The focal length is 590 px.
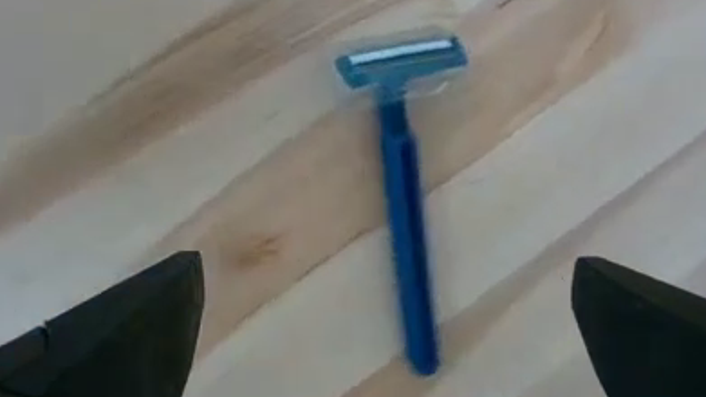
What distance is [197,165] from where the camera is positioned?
18.6cm

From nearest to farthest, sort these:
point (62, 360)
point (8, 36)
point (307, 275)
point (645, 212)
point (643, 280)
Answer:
point (62, 360) < point (643, 280) < point (8, 36) < point (307, 275) < point (645, 212)

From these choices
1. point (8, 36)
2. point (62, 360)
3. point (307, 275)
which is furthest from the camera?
point (307, 275)

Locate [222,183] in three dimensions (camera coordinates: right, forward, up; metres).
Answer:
(-0.042, 0.189, 0.005)

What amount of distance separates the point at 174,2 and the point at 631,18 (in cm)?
15.4

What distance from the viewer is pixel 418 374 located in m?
0.23

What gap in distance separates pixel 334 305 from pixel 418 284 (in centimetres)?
3.0

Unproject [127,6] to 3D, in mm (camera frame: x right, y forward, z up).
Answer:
(-67, 169, 57)

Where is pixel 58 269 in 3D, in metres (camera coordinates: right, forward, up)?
(-0.095, 0.186, -0.023)

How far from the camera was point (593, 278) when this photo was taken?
0.10 meters

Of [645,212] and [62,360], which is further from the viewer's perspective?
[645,212]

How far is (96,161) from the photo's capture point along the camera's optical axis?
0.18m

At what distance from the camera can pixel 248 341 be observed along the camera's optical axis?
20.7cm

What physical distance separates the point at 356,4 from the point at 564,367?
16.4cm

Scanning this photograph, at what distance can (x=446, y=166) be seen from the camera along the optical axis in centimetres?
20.4

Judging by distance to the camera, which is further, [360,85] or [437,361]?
[437,361]

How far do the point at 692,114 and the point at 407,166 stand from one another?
4.46 inches

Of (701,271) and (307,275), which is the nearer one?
(307,275)

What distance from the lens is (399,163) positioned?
19.4 cm

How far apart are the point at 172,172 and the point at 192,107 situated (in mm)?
22

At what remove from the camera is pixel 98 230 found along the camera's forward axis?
185 mm

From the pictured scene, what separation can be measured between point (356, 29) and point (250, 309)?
101mm

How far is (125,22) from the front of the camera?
0.17m
